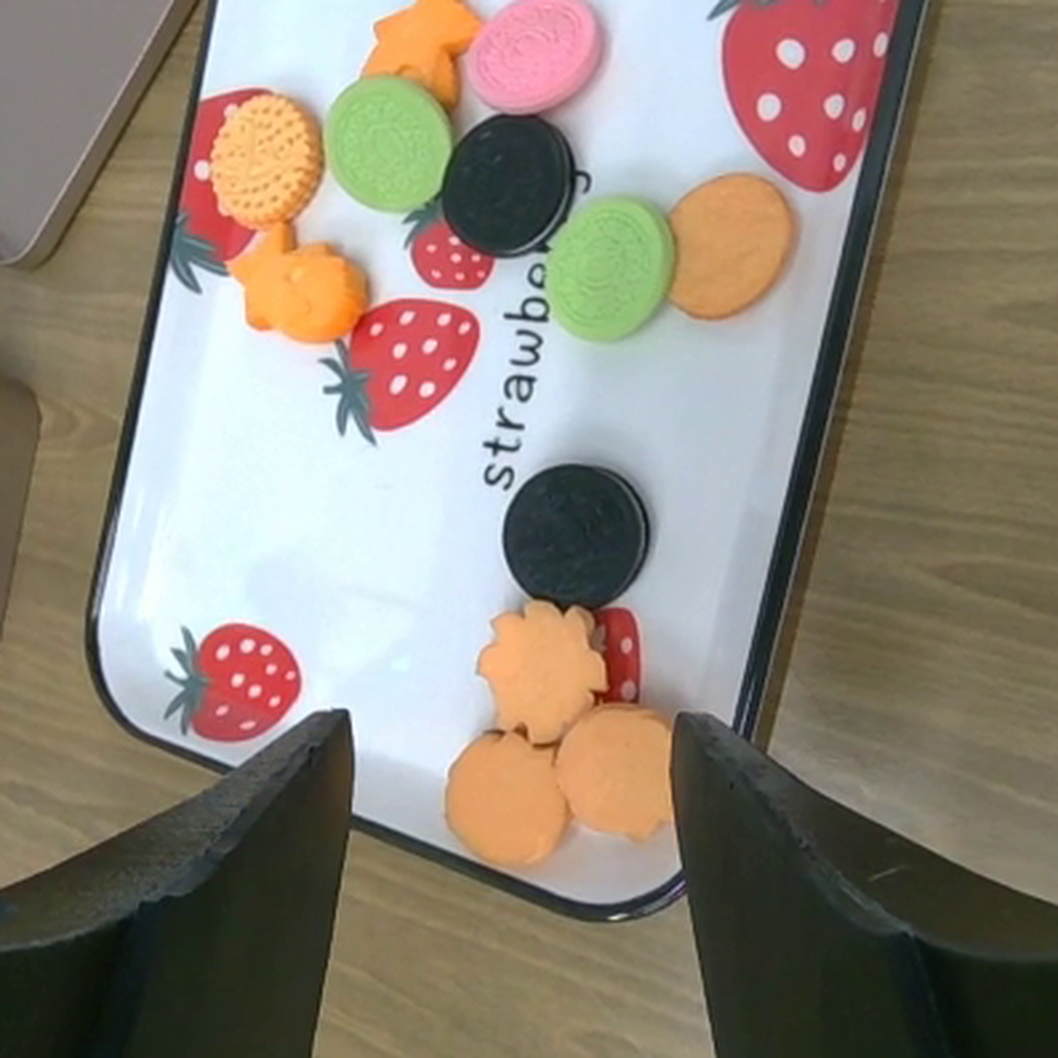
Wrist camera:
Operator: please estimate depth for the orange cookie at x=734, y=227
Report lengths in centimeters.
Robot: 30.2
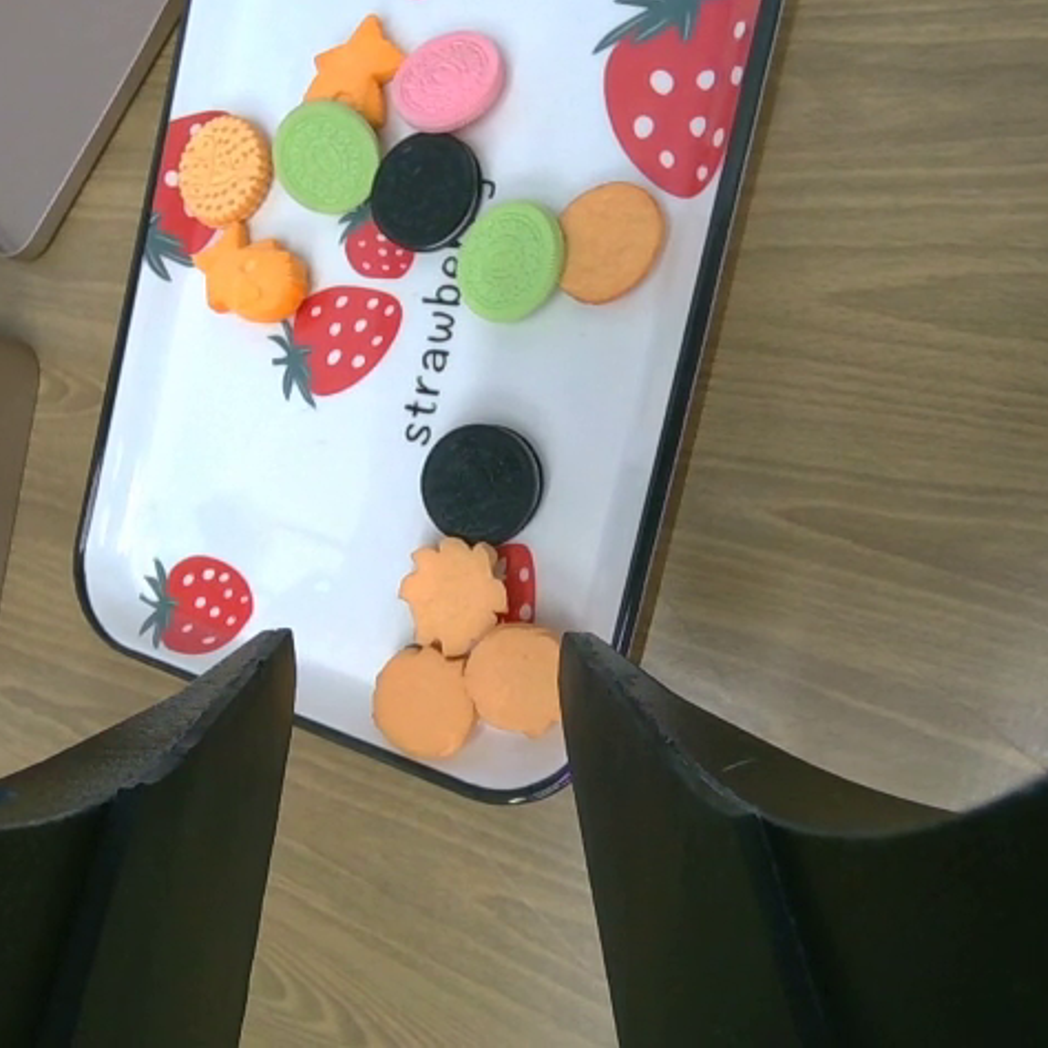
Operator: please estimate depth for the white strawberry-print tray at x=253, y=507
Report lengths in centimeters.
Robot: 38.0
